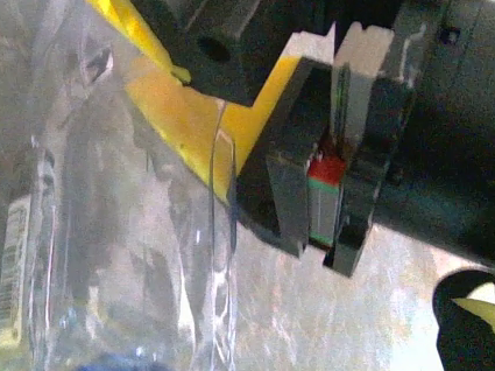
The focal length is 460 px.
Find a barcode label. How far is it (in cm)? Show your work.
Pixel: (7, 335)
Edge pixels: (7, 346), (16, 199)
Size in pixels = sqrt((16 - 7)^2 + (346 - 199)^2) = 147 px
Physical size: about 3.8 cm
Depth = focal length * physical size / size in pixels = 460 * 3.8 / 147 = 11.9 cm
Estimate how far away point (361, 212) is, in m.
0.100
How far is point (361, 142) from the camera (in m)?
0.083
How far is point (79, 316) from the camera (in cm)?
13.3
